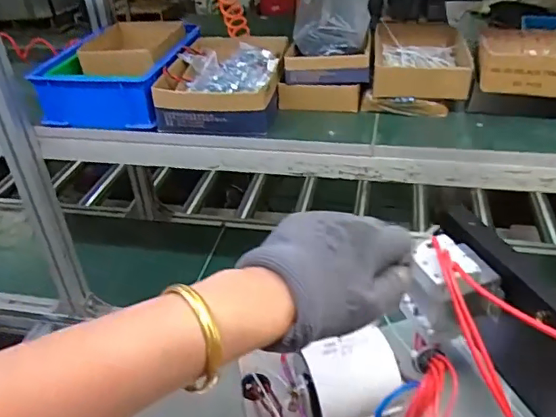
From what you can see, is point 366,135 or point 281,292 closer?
point 281,292

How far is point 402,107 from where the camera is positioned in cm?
80.3

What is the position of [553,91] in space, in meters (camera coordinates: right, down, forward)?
(0.381, -0.162, 0.719)

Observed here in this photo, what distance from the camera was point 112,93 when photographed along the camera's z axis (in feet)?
2.60

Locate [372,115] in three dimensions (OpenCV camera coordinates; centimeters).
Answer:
(14.8, -14.6, 81.7)

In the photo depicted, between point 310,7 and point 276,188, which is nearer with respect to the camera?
point 310,7

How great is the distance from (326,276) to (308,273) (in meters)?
0.01

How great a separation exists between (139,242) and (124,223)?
8.6 cm

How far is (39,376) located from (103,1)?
0.98m

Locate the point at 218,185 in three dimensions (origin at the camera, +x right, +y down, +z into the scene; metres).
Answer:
(-0.221, -0.083, 1.917)

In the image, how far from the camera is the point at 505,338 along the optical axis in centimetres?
45.6

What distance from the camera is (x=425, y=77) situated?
0.78 m

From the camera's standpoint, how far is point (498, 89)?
0.74 metres

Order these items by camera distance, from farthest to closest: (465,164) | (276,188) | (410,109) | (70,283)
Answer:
(276,188)
(70,283)
(410,109)
(465,164)

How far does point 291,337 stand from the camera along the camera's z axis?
0.30 m

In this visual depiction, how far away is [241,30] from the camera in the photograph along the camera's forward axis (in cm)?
161.4

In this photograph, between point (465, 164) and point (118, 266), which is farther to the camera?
point (118, 266)

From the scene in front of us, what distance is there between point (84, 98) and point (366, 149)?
44.5cm

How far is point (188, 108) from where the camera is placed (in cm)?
77.8

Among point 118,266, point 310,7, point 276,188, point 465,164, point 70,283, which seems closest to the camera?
point 465,164

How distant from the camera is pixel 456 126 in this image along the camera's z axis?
0.80m

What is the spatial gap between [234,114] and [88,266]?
91.9 cm

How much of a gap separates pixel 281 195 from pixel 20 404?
1.91 m
